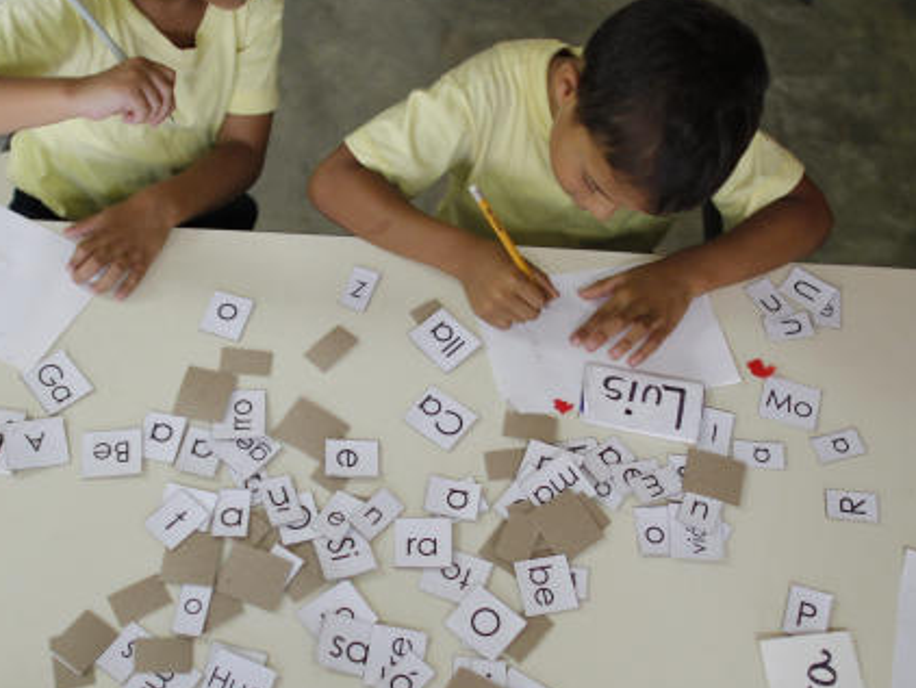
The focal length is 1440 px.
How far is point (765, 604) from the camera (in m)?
1.171
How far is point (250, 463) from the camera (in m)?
1.213
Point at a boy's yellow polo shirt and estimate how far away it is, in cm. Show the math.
Pixel: (517, 157)
Opposite edges: (361, 126), (795, 187)
Apparent span = √((795 - 361)² + (187 - 126)²) = 438 px
Physical span ≈ 42.6 cm
Distance from the camera = focal length · physical span / apparent span = 1440 · 42.6 / 438 = 140.1 cm
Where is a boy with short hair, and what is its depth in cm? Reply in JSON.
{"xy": [161, 22], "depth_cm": 141.7}
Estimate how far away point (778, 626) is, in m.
1.161
